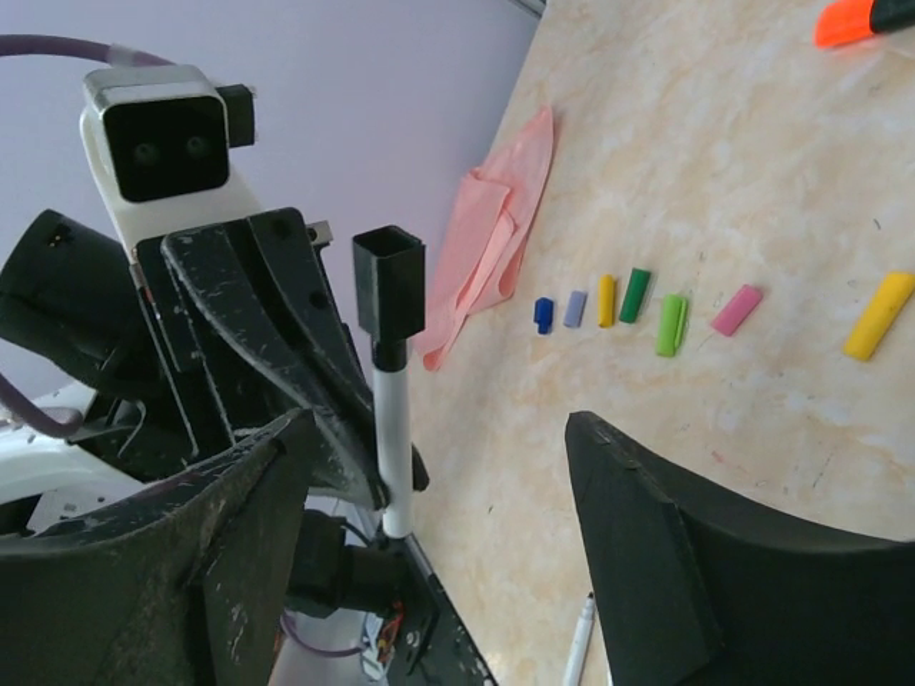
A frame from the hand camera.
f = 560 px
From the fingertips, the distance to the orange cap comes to 33.8 centimeters.
